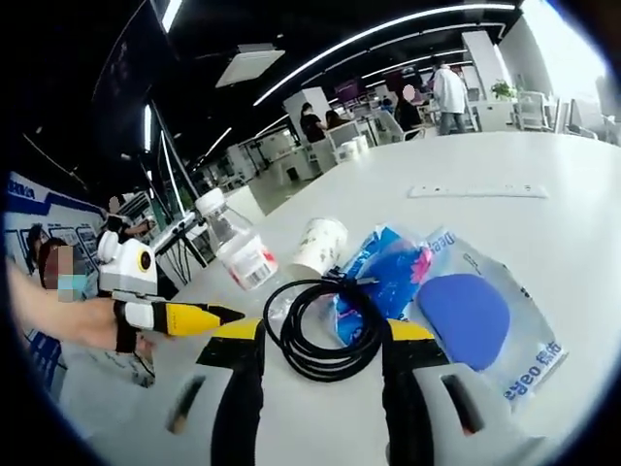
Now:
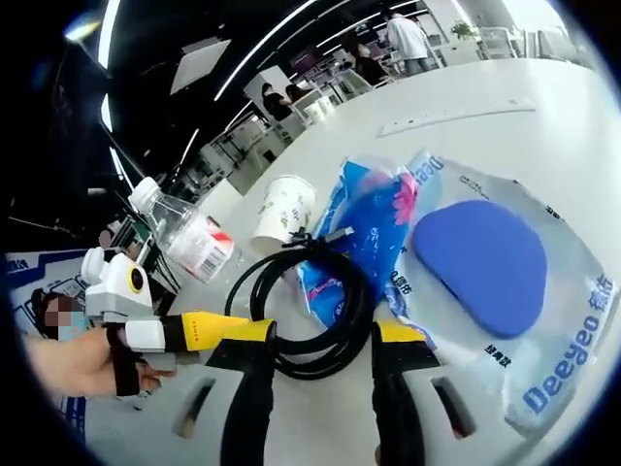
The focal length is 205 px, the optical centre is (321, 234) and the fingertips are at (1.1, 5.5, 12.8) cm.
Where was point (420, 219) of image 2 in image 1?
[427, 281]
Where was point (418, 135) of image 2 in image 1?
[441, 205]
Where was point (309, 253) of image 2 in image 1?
[341, 289]
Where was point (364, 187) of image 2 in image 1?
[392, 249]
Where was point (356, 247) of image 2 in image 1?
[378, 291]
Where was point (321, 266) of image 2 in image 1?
[348, 300]
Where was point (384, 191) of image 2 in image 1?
[407, 255]
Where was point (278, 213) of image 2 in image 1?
[319, 248]
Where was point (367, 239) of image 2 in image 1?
[386, 287]
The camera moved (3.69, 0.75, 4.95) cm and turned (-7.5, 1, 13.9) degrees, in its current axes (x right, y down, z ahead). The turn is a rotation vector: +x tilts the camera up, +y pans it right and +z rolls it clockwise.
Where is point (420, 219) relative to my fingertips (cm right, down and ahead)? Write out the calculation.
In image 1: (427, 281)
Lens distortion: too large to triangulate
Depth by eye ~ 14.0 cm
Right of the camera ~ 7.4 cm
Down from the camera ~ -1.1 cm
From the fingertips = (right, down, depth) - fingertips = (7.4, -1.1, 14.0) - (1.1, 5.5, 12.8) = (6.3, -6.6, 1.2) cm
Would the fingertips close on that exact spot? no
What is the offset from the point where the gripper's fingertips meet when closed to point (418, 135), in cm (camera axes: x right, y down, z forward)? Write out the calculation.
In image 1: (441, 205)
Lens distortion: too large to triangulate
Depth by eye ~ 25.1 cm
Right of the camera ~ 14.3 cm
Down from the camera ~ -14.5 cm
From the fingertips = (right, down, depth) - fingertips = (14.3, -14.5, 25.1) - (1.1, 5.5, 12.8) = (13.2, -20.0, 12.3) cm
Would the fingertips close on that exact spot? no
